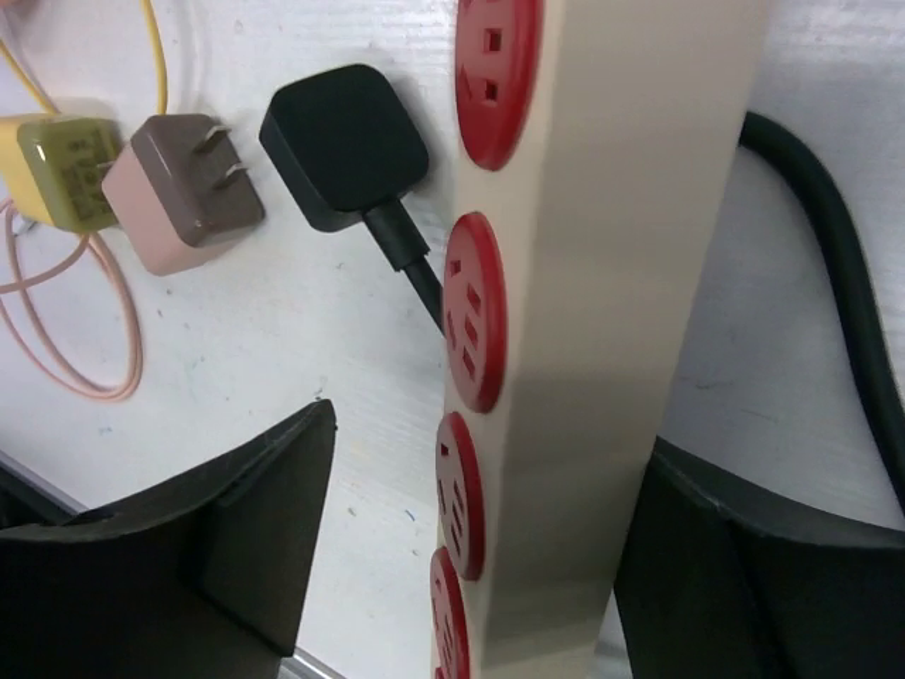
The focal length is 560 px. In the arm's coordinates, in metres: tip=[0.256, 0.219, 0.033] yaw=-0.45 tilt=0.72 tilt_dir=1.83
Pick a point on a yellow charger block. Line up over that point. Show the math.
Yellow charger block: at (54, 156)
Spot straight below the gripper: (501, 381)
Gap right in the image ≈ -0.168 m
Gap up in the image ≈ 0.065 m
Image right, in the arm's axes = (cos(yaw), sin(yaw)) = (cos(-0.45), sin(-0.45)) = (0.900, -0.435)
Image up, in the arm's axes = (-sin(yaw), cos(yaw)) = (0.435, 0.900)
Move = gap right × image right + gap up × image up = -0.168 × (0.900, -0.435) + 0.065 × (0.435, 0.900) = (-0.123, 0.132) m
Goal = tip + move = (0.256, 0.219) + (-0.123, 0.132) = (0.133, 0.351) m
Distance to move = √((-0.123)² + 0.132²) = 0.180 m
Already lined up (within 0.02 m)? 0.180 ≥ 0.02, so no
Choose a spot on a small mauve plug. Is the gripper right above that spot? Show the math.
Small mauve plug: at (184, 198)
Spot straight below the gripper: (501, 381)
Gap right in the image ≈ -0.099 m
Gap up in the image ≈ 0.052 m
Image right, in the arm's axes = (cos(yaw), sin(yaw)) = (cos(-0.45), sin(-0.45)) = (0.900, -0.435)
Image up, in the arm's axes = (-sin(yaw), cos(yaw)) = (0.435, 0.900)
Move = gap right × image right + gap up × image up = -0.099 × (0.900, -0.435) + 0.052 × (0.435, 0.900) = (-0.066, 0.090) m
Goal = tip + move = (0.256, 0.219) + (-0.066, 0.090) = (0.190, 0.309) m
Distance to move = √((-0.066)² + 0.090²) = 0.112 m
Lined up (within 0.02 m)? 0.112 ≥ 0.02, so no
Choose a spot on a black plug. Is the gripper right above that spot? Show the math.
Black plug: at (347, 149)
Spot straight below the gripper: (501, 381)
Gap right in the image ≈ -0.031 m
Gap up in the image ≈ 0.067 m
Image right, in the arm's axes = (cos(yaw), sin(yaw)) = (cos(-0.45), sin(-0.45)) = (0.900, -0.435)
Image up, in the arm's axes = (-sin(yaw), cos(yaw)) = (0.435, 0.900)
Move = gap right × image right + gap up × image up = -0.031 × (0.900, -0.435) + 0.067 × (0.435, 0.900) = (0.001, 0.074) m
Goal = tip + move = (0.256, 0.219) + (0.001, 0.074) = (0.257, 0.293) m
Distance to move = √(0.001² + 0.074²) = 0.074 m
Lined up (within 0.02 m)? 0.074 ≥ 0.02, so no
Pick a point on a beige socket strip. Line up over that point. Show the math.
Beige socket strip: at (601, 205)
Spot straight below the gripper: (501, 381)
Gap right in the image ≈ 0.046 m
Gap up in the image ≈ 0.061 m
Image right, in the arm's axes = (cos(yaw), sin(yaw)) = (cos(-0.45), sin(-0.45)) = (0.900, -0.435)
Image up, in the arm's axes = (-sin(yaw), cos(yaw)) = (0.435, 0.900)
Move = gap right × image right + gap up × image up = 0.046 × (0.900, -0.435) + 0.061 × (0.435, 0.900) = (0.068, 0.035) m
Goal = tip + move = (0.256, 0.219) + (0.068, 0.035) = (0.324, 0.254) m
Distance to move = √(0.068² + 0.035²) = 0.076 m
Already lined up (within 0.02 m)? 0.076 ≥ 0.02, so no
